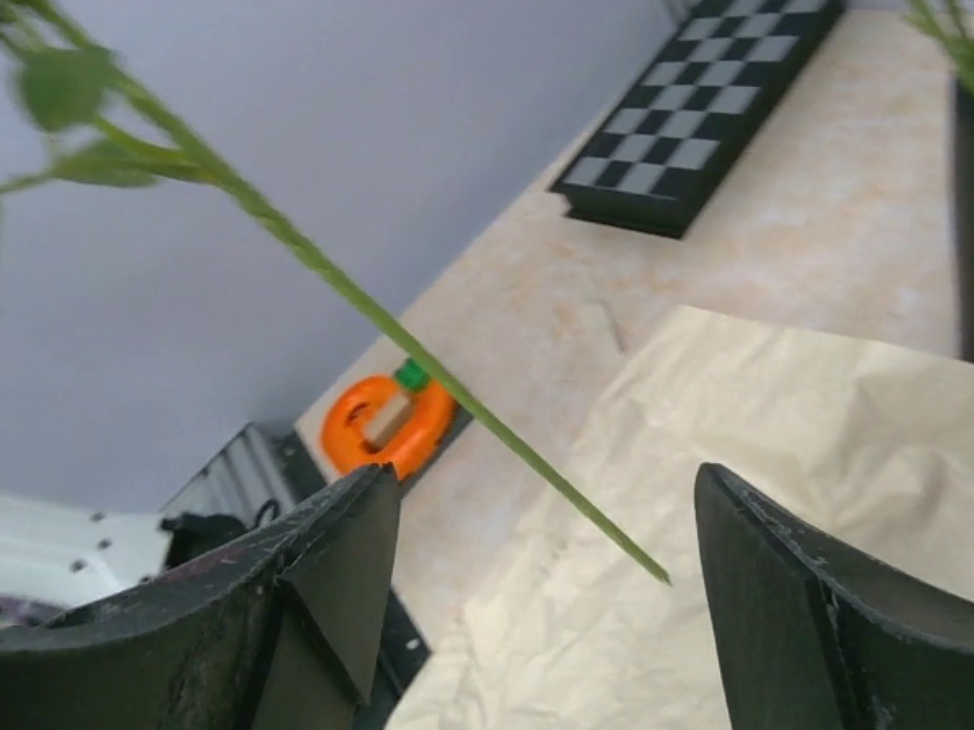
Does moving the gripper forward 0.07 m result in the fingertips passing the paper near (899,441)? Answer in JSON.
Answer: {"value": false}
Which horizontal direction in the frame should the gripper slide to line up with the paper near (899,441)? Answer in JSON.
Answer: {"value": "right"}
